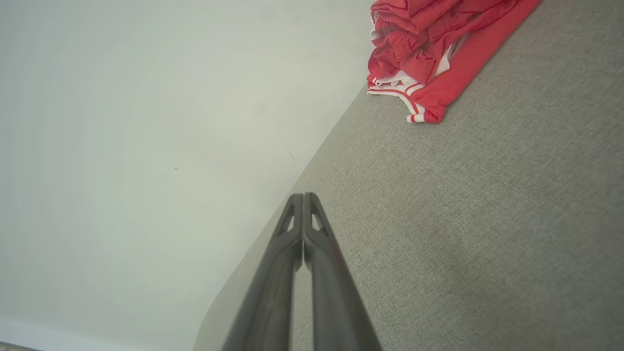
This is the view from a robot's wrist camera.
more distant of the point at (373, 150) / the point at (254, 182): the point at (254, 182)
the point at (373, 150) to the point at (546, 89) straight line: 19 centimetres
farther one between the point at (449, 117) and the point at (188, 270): the point at (188, 270)
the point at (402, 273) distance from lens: 20 centimetres
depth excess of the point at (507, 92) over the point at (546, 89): 3 centimetres
